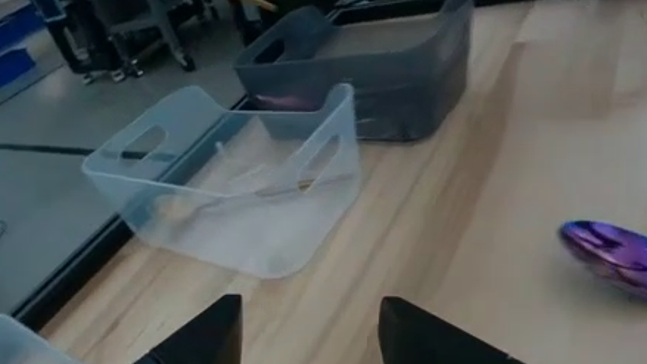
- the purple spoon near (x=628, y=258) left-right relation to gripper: Right.
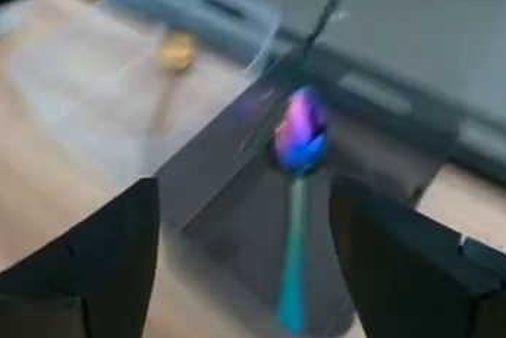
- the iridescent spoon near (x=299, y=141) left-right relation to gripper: Right.
